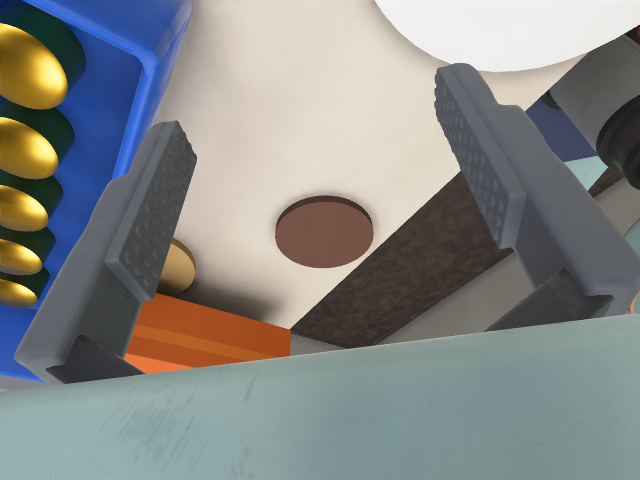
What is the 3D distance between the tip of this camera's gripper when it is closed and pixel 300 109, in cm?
22.3

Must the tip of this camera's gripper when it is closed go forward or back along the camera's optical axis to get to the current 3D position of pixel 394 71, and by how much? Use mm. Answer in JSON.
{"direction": "forward", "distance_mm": 188}

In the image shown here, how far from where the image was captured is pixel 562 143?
0.996 metres

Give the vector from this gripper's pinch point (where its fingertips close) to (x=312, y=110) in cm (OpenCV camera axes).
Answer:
(-0.2, -7.1, 21.2)

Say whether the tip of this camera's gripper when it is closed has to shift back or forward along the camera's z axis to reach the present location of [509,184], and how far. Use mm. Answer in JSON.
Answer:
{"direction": "back", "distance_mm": 50}

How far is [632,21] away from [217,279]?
18.52 inches

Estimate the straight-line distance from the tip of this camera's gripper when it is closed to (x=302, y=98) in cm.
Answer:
21.8

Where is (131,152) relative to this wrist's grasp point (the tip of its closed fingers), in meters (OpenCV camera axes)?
(-0.113, -0.014, 0.119)

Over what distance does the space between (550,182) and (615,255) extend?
19mm

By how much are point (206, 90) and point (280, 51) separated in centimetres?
6.9

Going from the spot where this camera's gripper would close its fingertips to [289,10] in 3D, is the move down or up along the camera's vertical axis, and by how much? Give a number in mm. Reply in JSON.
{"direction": "up", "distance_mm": 122}

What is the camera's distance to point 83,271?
0.275 feet

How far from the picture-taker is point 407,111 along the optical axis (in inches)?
13.51

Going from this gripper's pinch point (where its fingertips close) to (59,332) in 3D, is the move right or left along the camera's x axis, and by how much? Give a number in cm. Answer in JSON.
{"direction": "left", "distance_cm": 4.4}

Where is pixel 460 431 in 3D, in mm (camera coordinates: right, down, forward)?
(13, 17, 36)

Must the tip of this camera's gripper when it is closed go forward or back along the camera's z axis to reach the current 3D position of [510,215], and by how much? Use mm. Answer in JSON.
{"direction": "back", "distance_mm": 49}

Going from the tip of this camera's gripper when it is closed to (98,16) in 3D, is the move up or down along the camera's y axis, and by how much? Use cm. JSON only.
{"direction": "up", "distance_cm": 6.9}

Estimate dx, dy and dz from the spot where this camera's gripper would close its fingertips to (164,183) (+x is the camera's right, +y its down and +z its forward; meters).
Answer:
(-0.039, 0.024, -0.018)

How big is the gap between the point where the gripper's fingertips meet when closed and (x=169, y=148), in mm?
44

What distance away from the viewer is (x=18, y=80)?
0.266m
